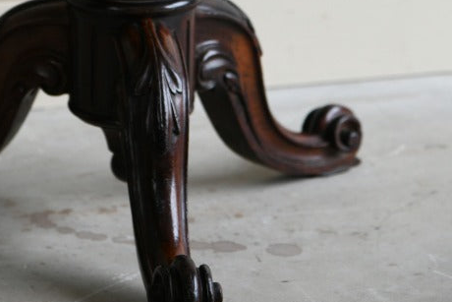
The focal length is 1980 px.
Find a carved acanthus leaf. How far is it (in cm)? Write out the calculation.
Position in the image: (159, 83)
Endpoints: (154, 21), (167, 151)
Size in the image = sqrt((167 - 154)**2 + (151 - 21)**2) = 131 px
True size ~ 9.9 cm
Depth = focal length * true size / size in the image = 1980 * 9.9 / 131 = 149.6 cm
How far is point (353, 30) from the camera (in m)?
1.910
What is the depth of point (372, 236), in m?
1.598
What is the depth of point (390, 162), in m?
1.734
